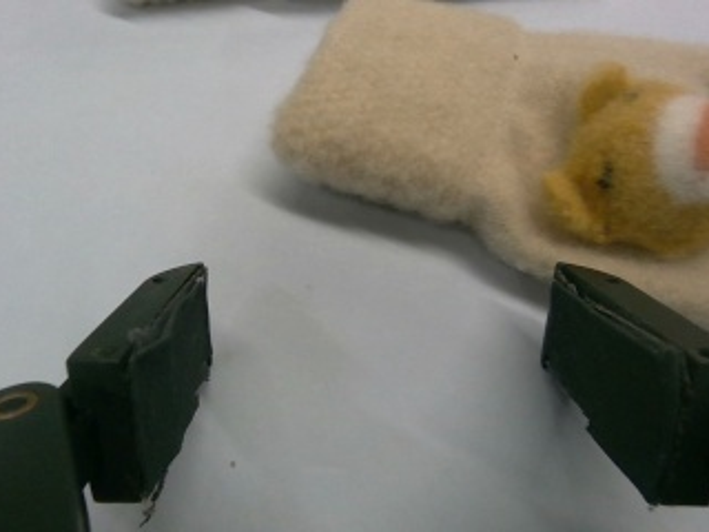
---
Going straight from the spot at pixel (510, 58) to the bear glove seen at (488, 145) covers 3 centimetres.
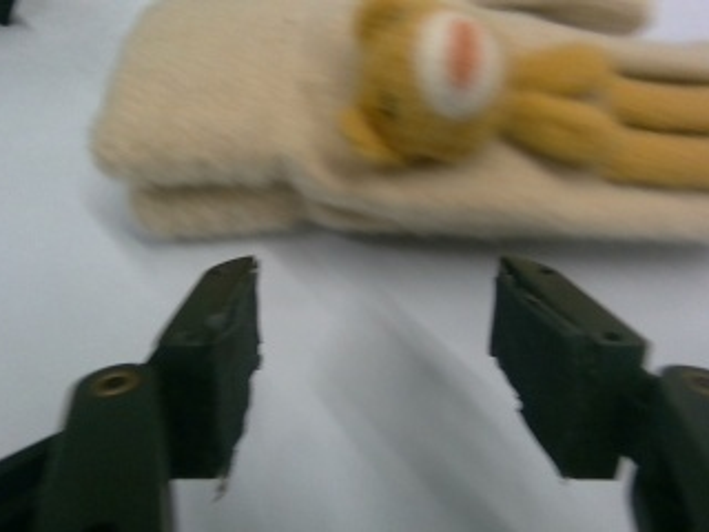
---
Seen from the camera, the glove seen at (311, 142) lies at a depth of 13 centimetres.
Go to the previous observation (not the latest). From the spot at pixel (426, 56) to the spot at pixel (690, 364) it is 9 centimetres.
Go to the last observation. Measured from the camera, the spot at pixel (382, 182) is 13 centimetres away.
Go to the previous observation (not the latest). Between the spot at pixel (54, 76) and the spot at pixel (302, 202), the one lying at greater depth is the spot at pixel (54, 76).
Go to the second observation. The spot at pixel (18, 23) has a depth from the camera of 21 centimetres.
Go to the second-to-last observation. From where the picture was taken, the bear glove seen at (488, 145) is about 12 centimetres away.
